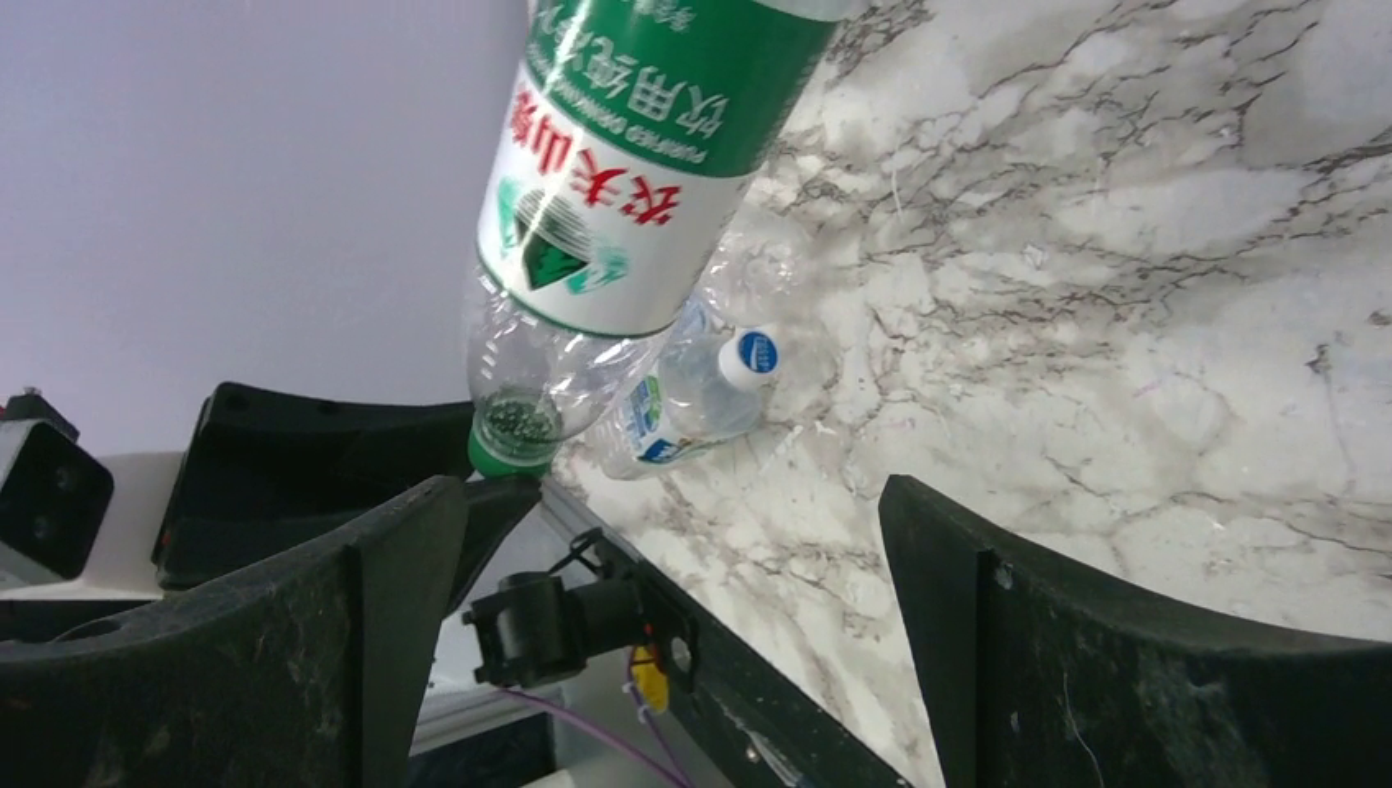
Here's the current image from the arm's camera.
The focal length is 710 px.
<question>Calling sorted(objects, key=lambda o: o.y) on pixel coordinates with y pointing down, which is first, the bottle at column 641, row 130 or the white cap at column 750, row 352?</question>
<answer>the bottle</answer>
<question>Trimming the image upward from its lower edge, which of the white cap at column 750, row 352 or the bottle at column 641, row 130 is the last to be trimmed off?</question>
<answer>the bottle</answer>
